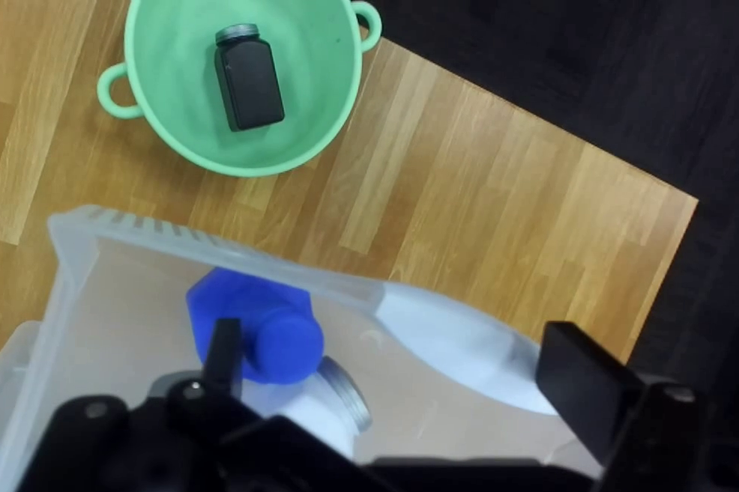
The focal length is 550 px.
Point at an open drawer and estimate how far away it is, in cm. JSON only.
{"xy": [133, 319], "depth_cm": 20.1}
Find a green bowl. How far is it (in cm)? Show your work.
Position in the image: (171, 82)
Opposite edges: (97, 89), (358, 89)
Apparent span = 358 − 97 = 261 px
Real span ≈ 17.3 cm
Depth = focal length × real span / apparent span = 550 × 17.3 / 261 = 36.5 cm
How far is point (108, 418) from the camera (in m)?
0.104
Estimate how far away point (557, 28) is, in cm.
135.0
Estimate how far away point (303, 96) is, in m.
0.424
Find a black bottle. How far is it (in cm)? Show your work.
Position in the image: (250, 82)
Opposite edges: (219, 82), (275, 70)
Apparent span = √((275 − 219)² + (82 − 70)²) = 57 px
Real span ≈ 4.0 cm
Depth = focal length × real span / apparent span = 550 × 4.0 / 57 = 38.6 cm
